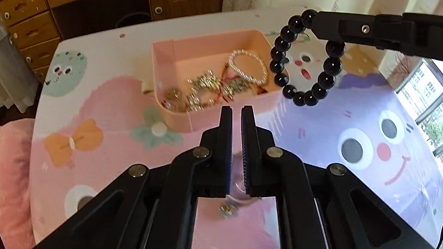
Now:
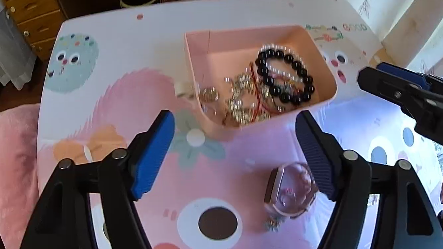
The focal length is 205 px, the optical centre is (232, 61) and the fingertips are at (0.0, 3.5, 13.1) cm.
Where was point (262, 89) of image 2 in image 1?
[222, 87]
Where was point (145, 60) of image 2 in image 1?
[123, 69]
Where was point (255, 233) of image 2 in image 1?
[211, 220]
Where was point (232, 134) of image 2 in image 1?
[188, 126]
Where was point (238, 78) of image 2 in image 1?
[199, 79]
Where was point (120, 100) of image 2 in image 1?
[101, 101]
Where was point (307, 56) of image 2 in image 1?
[266, 57]
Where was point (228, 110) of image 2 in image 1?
[187, 105]
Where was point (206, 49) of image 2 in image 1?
[173, 56]
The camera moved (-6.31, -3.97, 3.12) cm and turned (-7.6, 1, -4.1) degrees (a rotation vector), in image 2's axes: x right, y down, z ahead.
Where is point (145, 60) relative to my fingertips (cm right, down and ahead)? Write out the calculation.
Match in image 1: (123, 69)
Lens distortion: too large to triangulate
Depth ≈ 27.2 cm
Right of the camera ≈ -12.4 cm
Down from the camera ≈ -0.1 cm
Offset = (right, down, depth) - fingertips = (-12.4, -0.1, 27.2) - (0.0, 3.5, 13.1) = (-12.4, -3.6, 14.1) cm
Would closing now pinch that exact spot? no
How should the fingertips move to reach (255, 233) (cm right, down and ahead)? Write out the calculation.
Match in image 1: (211, 220)
Lens distortion: too large to triangulate
Depth ≈ 16.1 cm
Right of the camera ≈ 2.5 cm
Down from the camera ≈ 18.7 cm
Offset = (right, down, depth) - fingertips = (2.5, 18.7, 16.1) - (0.0, 3.5, 13.1) = (2.5, 15.2, 3.0) cm
Would closing now pinch that exact spot? no
